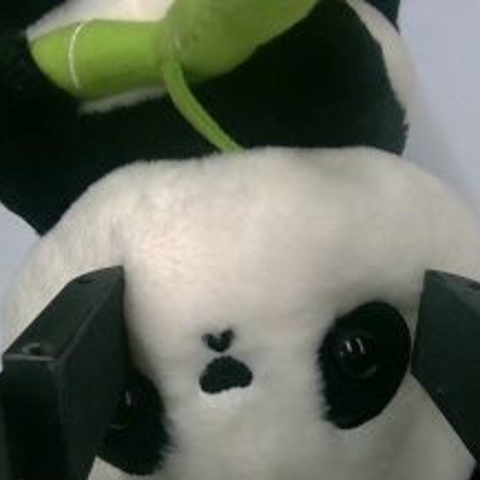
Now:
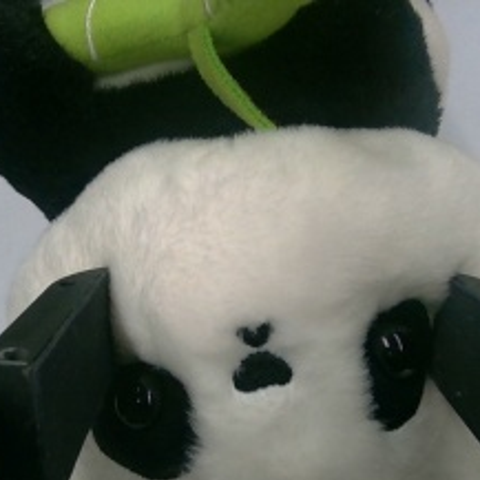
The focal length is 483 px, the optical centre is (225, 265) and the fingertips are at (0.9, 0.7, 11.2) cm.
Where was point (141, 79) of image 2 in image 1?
[122, 104]
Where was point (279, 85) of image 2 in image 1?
[249, 109]
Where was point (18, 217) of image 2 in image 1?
[15, 230]
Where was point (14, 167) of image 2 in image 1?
[5, 187]
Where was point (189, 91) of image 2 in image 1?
[167, 113]
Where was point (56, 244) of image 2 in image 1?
[42, 257]
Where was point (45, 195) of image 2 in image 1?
[35, 213]
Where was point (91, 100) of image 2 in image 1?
[76, 125]
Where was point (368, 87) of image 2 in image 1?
[329, 110]
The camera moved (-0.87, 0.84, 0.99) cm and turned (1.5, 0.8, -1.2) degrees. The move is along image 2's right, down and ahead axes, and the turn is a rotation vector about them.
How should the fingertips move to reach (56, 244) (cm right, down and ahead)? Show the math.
Match in image 1: (42, 257)
Lens distortion: small
With the camera's turn undone = (42, 257) rotated by (-1.5, -0.8, 1.2) degrees = (34, 266)
Shift in x = 34 − 56 = -22 px
Pixels from centre = 34 − 225 = -191 px
Depth = (focal length × move right − pixels from centre × move ahead) / shift = (483 × (-0.87) − (-191) × 0.99) / (-22) = (-420.21 − (-189.09)) / (-22) = -231.12 / (-22) = 10.5 cm
Right of the camera = (x − centre x) × depth / focal length = (56 − 225) × 10.5 / 483 = -3.7 cm
Down from the camera = (y − centre y) × depth / focal length = (244 − 265) × 10.5 / 483 = -0.5 cm
Offset = (right, down, depth) − fingertips = (-3.7, -0.5, 10.5) − (0.9, 0.7, 11.2) = (-4.6, -1.2, -0.7) cm
Between the fingers? maybe
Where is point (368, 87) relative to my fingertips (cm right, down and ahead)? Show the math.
Match in image 1: (329, 110)
Lens distortion: small
With the camera's turn undone = (329, 110) rotated by (-1.5, -0.8, 1.2) degrees = (324, 126)
Shift in x = 324 − 368 = -44 px
Pixels from centre = 324 − 225 = 99 px
Depth = (focal length × move right − pixels from centre × move ahead) / shift = (483 × (-0.87) − 99 × 0.99) / (-44) = (-420.21 − 98.01) / (-44) = -518.22 / (-44) = 11.8 cm
Right of the camera = (x − centre x) × depth / focal length = (368 − 225) × 11.8 / 483 = 3.5 cm
Down from the camera = (y − centre y) × depth / focal length = (87 − 265) × 11.8 / 483 = -4.3 cm
Offset = (right, down, depth) − fingertips = (3.5, -4.3, 11.8) − (0.9, 0.7, 11.2) = (2.6, -5.0, 0.6) cm
Between the fingers? no
